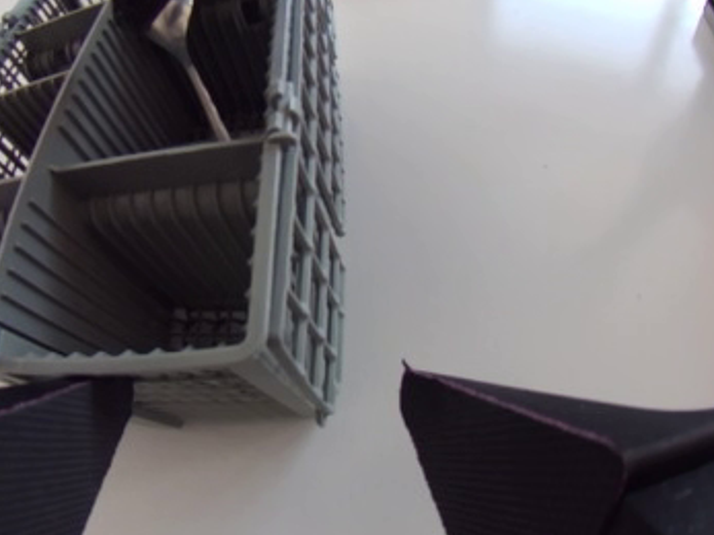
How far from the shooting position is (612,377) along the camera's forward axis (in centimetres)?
18.5

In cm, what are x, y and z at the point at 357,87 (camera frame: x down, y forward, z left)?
(-10.7, 26.6, -0.3)

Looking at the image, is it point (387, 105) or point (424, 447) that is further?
point (387, 105)

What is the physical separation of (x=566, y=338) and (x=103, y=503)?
0.223 metres

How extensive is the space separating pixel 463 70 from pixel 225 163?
197 millimetres

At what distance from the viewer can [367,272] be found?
0.215 metres

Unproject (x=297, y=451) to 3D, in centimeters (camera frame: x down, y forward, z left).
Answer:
(7.7, 18.3, 2.3)

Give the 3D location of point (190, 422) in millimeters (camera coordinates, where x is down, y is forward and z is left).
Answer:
(70, 189, 72)

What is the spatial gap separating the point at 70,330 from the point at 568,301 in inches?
8.02

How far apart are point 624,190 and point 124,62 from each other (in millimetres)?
253

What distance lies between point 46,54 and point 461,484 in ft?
0.800

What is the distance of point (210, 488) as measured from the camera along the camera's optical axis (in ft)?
0.579

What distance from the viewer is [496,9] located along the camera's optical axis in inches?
11.55

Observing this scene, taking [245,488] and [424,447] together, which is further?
[245,488]

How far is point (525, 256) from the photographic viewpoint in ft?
0.696

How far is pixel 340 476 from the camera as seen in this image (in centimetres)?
17.7

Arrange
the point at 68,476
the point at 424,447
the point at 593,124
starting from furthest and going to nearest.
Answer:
the point at 593,124 > the point at 424,447 > the point at 68,476

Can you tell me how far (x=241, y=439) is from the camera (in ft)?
0.609

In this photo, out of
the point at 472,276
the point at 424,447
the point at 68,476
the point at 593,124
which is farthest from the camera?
the point at 593,124

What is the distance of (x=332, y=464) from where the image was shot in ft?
0.589

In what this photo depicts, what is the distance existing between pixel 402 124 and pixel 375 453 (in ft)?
0.558

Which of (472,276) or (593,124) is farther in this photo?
(593,124)

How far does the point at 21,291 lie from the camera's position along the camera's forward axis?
10.8cm
